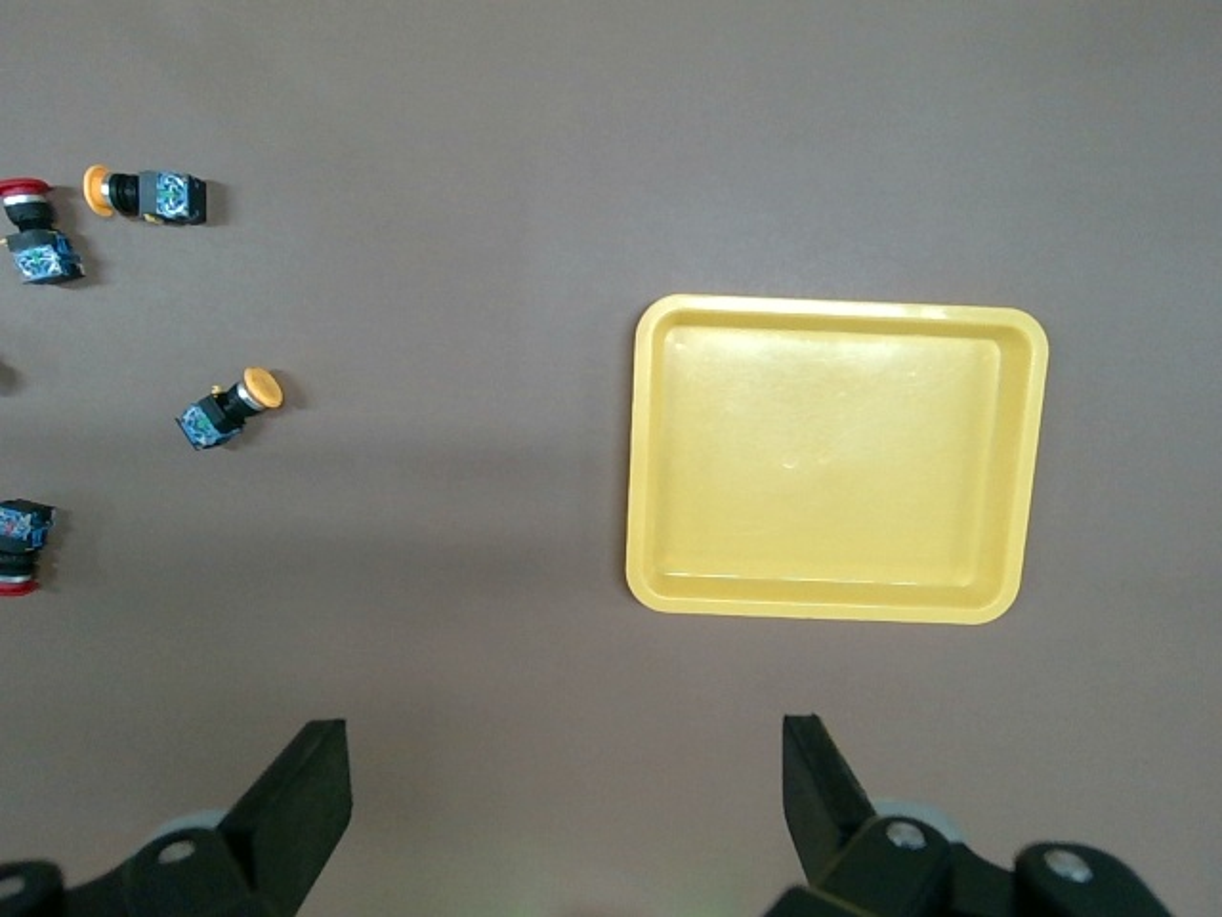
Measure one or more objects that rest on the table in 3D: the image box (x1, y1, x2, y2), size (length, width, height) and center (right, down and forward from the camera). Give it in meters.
1. yellow plastic tray: [626, 296, 1048, 623], [0.331, 0.262, 0.026], [0.182, 0.003, 0.619] m

